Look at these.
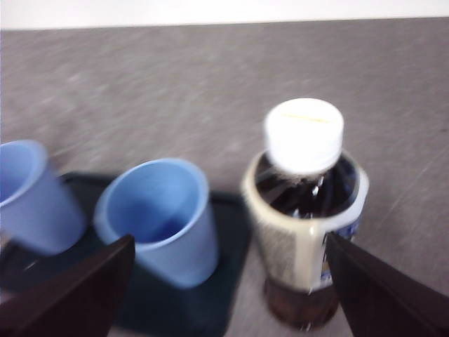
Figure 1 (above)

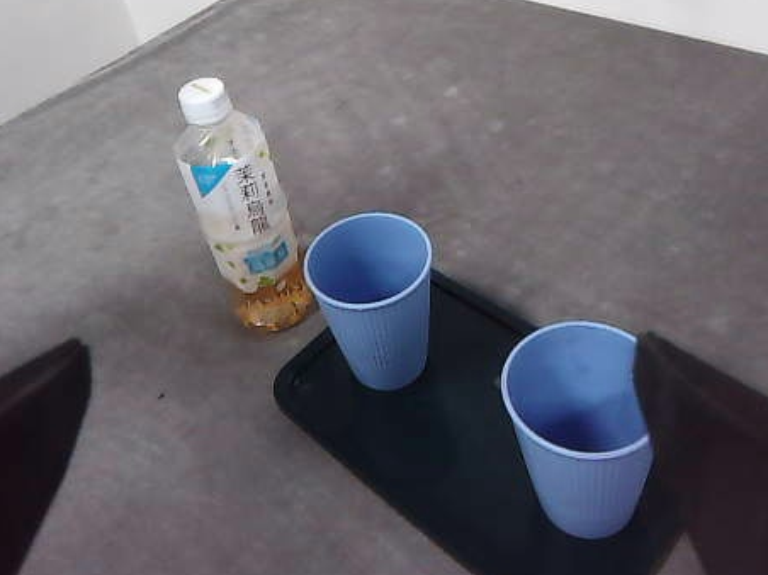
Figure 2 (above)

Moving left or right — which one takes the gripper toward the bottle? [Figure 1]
Right.
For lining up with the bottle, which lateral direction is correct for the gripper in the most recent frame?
Left.
